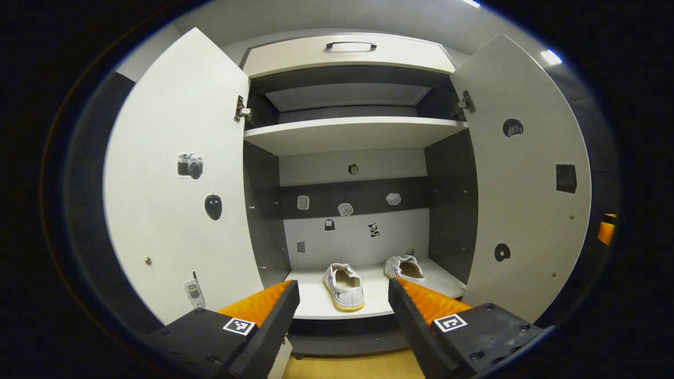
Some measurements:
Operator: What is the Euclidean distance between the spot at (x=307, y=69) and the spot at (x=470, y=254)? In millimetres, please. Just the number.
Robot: 614
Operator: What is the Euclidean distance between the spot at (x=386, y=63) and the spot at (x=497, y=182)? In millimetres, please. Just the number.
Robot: 368
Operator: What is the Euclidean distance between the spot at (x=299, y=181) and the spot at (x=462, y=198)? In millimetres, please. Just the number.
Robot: 472
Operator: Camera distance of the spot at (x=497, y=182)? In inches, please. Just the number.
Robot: 9.3
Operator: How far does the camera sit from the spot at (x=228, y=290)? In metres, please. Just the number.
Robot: 0.200
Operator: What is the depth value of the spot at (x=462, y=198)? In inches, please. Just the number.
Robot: 14.5
